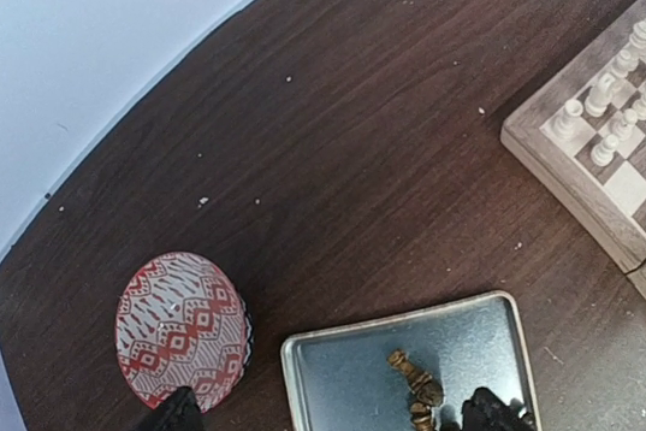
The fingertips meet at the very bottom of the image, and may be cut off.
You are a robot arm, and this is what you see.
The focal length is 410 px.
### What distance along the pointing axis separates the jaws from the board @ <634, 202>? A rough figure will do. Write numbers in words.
Fifteen centimetres.

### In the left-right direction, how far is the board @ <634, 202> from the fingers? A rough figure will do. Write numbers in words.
Right by twenty-one centimetres.

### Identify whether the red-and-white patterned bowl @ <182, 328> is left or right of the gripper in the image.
Left.

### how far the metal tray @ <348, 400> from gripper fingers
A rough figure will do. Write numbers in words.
Nineteen centimetres.

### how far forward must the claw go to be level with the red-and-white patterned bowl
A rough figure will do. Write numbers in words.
Seventeen centimetres.

